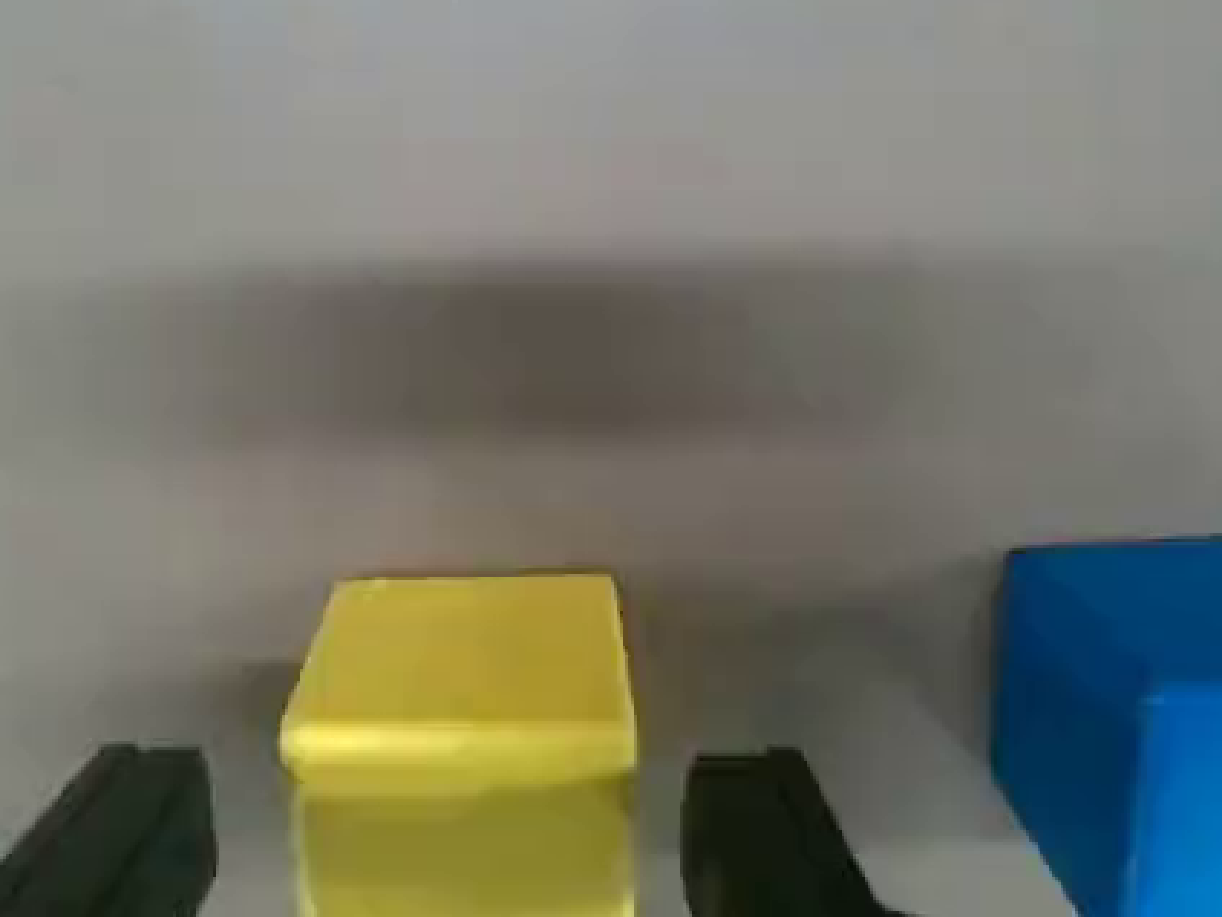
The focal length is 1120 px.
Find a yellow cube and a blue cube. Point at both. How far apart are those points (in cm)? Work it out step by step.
Yellow cube: pixel (456, 731), depth ~ 15.0 cm
Blue cube: pixel (1220, 705), depth ~ 14.9 cm
Offset across the image ~ 10.3 cm
Depth offset = 15.0 - 14.9 = 0.1 cm
Distance = sqrt(offset across the image**2 + depth offset**2) = sqrt(10.3**2 + 0.1**2) = 10.3 cm
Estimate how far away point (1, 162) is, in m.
0.173
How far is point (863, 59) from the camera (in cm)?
16.9
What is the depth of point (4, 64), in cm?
16.9
